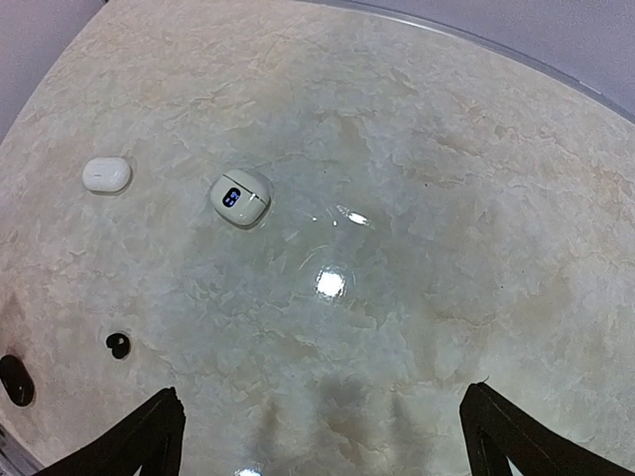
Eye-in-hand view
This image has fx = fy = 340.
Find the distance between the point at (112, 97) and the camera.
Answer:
The point at (112, 97) sits about 37.8 cm away.
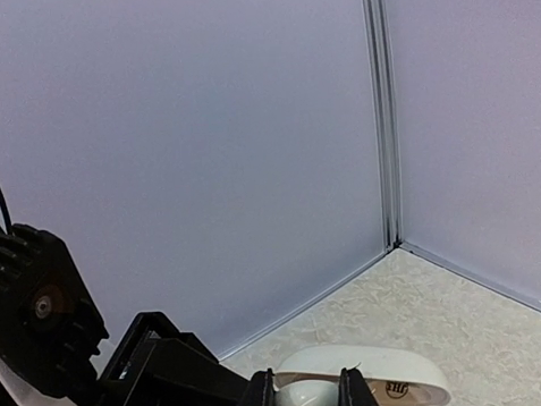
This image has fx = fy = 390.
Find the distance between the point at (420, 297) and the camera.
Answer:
The point at (420, 297) sits about 66.3 cm away.
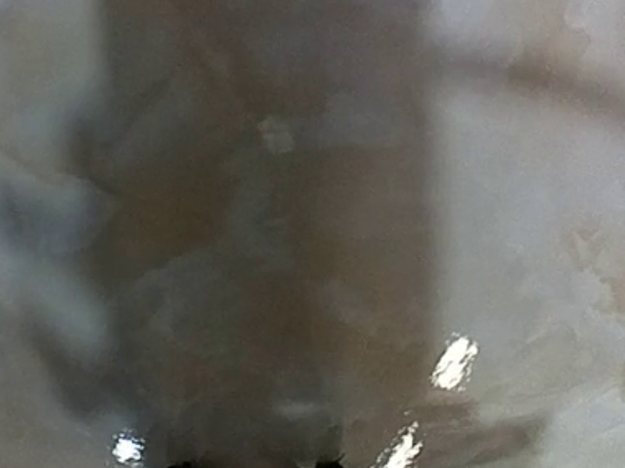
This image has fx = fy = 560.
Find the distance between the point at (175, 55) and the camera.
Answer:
The point at (175, 55) sits about 5.9 cm away.
